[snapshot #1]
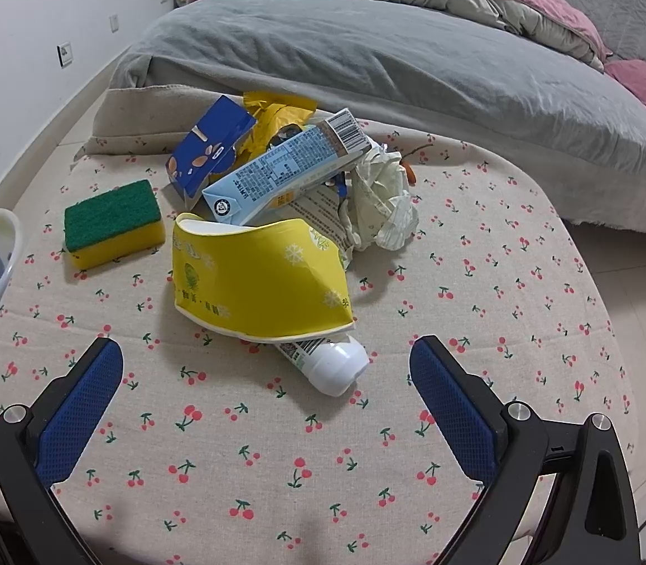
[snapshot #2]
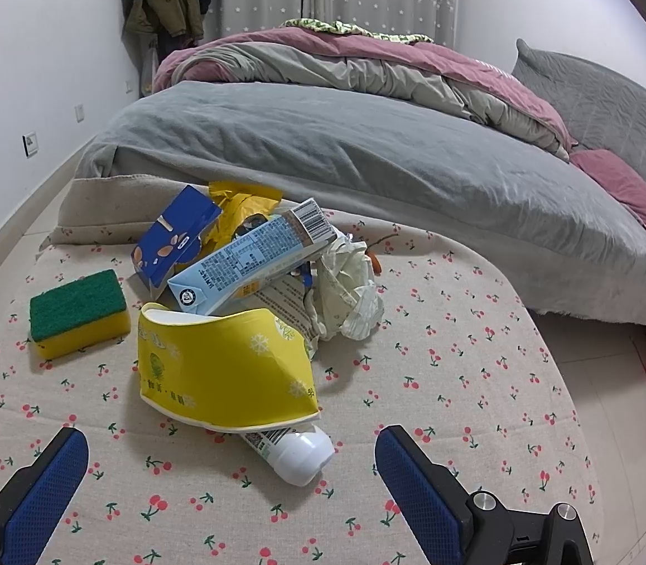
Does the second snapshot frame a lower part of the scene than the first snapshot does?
no
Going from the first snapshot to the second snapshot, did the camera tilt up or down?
up
